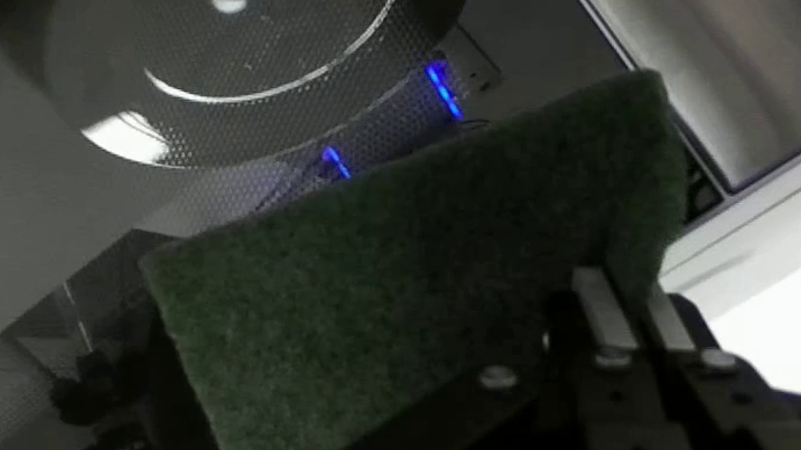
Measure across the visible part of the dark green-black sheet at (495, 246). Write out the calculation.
Physical size ≈ 11.6 cm
Opposite edges: (189, 384), (687, 161)
Size in pixels = √((687 - 189)² + (384 - 161)²) = 546 px
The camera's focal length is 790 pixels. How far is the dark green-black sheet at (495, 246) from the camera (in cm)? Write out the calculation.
Distance from the camera = focal length × physical size / size in pixels = 790 × 11.6 / 546 = 16.8 cm
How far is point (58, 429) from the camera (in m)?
0.228
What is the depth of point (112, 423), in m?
0.222
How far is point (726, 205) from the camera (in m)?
0.164
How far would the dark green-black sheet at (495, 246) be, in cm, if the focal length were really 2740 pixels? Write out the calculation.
Distance from the camera = focal length × physical size / size in pixels = 2740 × 11.6 / 546 = 58.2 cm
